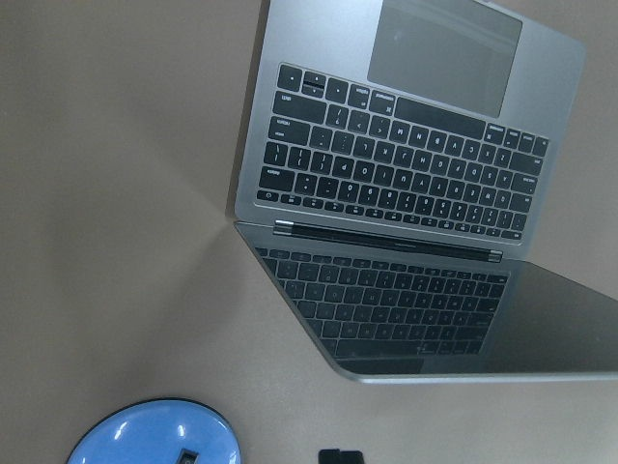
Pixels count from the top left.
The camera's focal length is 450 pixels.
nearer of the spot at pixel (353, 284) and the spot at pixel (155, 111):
The spot at pixel (353, 284)
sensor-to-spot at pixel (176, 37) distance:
30.3 cm
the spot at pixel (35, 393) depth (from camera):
32.6 cm
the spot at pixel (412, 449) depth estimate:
47.5 cm
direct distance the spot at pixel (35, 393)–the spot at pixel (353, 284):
25.0 cm
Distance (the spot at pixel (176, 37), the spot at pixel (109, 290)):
18.4 cm
